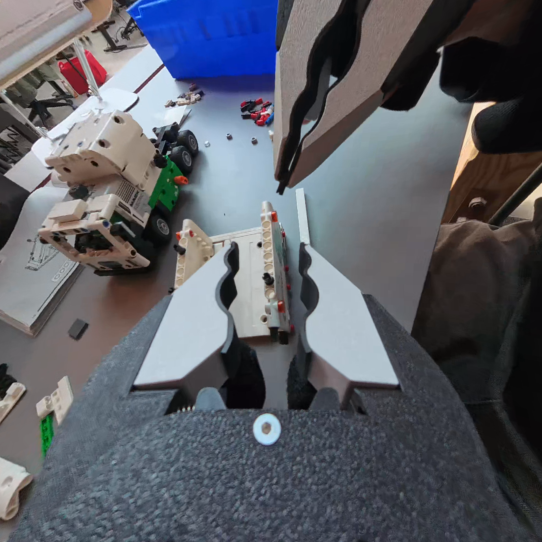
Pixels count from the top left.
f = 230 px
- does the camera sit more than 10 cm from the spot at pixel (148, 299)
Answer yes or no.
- yes
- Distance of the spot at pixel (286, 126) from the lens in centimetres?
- 12.9 cm
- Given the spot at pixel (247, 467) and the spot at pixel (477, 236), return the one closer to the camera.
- the spot at pixel (247, 467)
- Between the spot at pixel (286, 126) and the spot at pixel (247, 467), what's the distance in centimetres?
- 14.8 cm
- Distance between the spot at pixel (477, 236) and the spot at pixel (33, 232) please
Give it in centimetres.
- 59.7 cm
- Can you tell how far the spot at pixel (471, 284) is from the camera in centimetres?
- 27.0 cm
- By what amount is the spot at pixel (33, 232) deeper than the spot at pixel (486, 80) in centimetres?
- 13.8 cm
